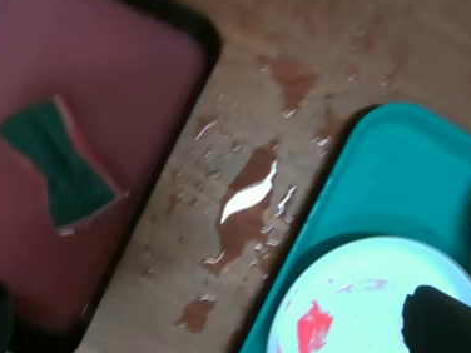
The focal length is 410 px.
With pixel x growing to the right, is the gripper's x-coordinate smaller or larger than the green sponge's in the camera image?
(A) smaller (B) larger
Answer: B
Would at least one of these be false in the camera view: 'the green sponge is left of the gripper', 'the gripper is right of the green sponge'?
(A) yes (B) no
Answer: B
